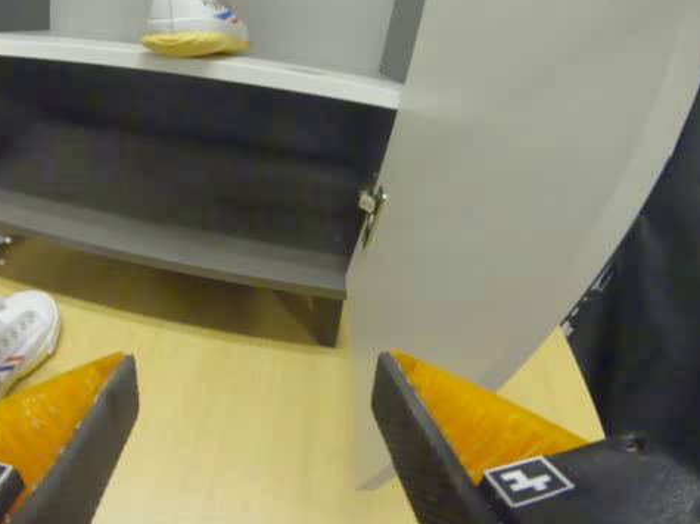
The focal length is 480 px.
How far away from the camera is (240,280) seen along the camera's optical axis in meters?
0.441

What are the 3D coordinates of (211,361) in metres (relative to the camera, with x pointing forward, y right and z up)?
(0.488, -0.144, -0.126)

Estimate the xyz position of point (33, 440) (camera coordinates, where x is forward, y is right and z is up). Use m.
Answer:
(0.086, -0.070, -0.053)

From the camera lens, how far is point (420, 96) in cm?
31.6

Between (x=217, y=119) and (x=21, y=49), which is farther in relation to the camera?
(x=217, y=119)

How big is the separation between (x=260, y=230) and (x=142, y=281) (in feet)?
0.605

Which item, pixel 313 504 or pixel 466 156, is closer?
pixel 466 156

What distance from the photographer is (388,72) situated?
1.729ft

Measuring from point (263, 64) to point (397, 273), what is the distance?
0.734 feet

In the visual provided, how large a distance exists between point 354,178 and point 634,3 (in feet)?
1.780

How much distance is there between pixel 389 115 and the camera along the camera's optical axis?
1.266 feet

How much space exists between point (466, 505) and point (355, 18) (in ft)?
1.997

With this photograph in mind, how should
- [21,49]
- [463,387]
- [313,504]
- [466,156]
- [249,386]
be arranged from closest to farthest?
[463,387] < [466,156] < [21,49] < [313,504] < [249,386]

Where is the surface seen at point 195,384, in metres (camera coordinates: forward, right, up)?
(0.458, -0.152, -0.150)

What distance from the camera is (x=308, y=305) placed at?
0.593 m

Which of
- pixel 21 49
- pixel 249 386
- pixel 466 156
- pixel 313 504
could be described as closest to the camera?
pixel 466 156

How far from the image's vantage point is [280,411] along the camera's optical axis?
1.505ft

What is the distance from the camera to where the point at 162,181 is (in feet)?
1.741

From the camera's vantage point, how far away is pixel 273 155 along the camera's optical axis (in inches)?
25.53

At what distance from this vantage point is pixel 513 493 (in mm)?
78

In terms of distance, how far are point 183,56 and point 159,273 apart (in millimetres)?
344

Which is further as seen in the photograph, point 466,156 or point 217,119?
point 217,119

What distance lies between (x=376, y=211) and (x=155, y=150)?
36.5 cm
